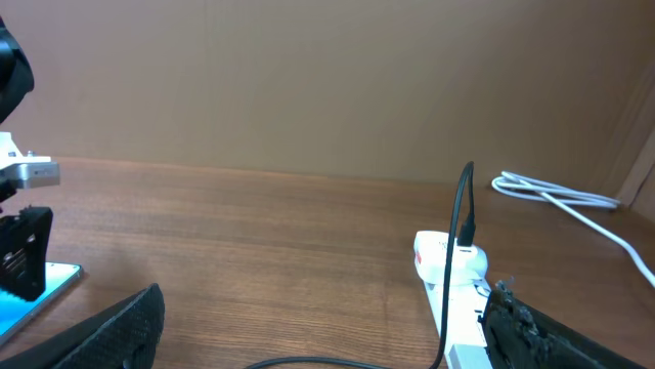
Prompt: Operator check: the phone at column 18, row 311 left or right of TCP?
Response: I'm going with left.

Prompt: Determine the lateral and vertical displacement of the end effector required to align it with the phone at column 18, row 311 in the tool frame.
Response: It's 0.281 m left and 0.160 m down in the gripper's frame.

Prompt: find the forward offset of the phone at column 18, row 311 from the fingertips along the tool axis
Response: The phone at column 18, row 311 is 0.153 m ahead.

